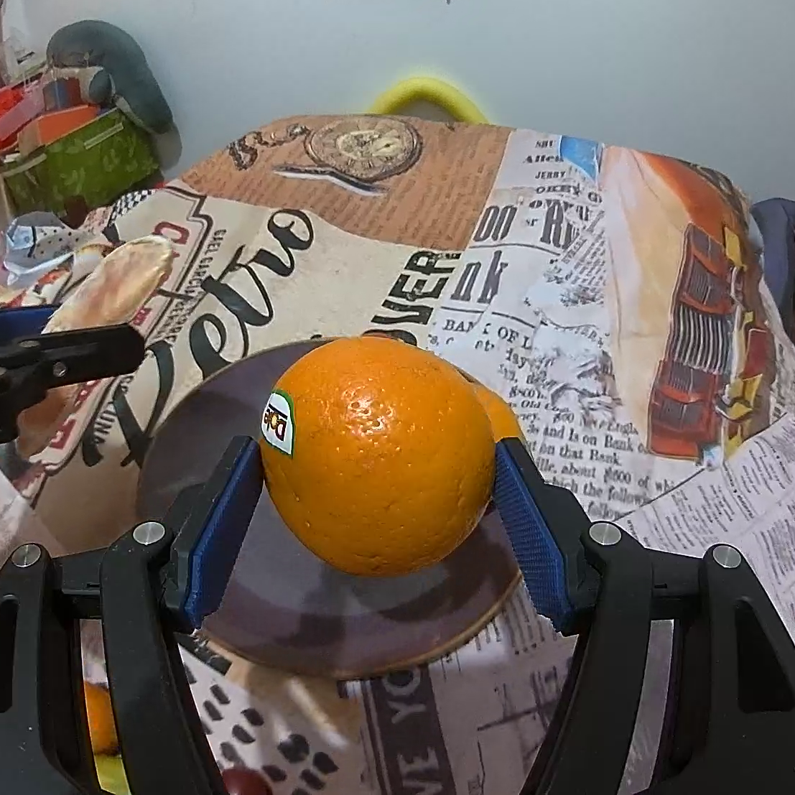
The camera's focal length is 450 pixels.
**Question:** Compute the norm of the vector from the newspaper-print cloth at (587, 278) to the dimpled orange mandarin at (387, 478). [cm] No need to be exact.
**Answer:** That's roughly 27 centimeters.

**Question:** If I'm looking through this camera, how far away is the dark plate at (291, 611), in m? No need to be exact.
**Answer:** Around 0.16 meters.

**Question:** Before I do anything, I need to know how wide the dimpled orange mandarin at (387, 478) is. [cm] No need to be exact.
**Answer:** Around 6 centimeters, I'd say.

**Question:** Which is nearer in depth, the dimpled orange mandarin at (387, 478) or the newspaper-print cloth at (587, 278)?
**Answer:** The dimpled orange mandarin is in front.

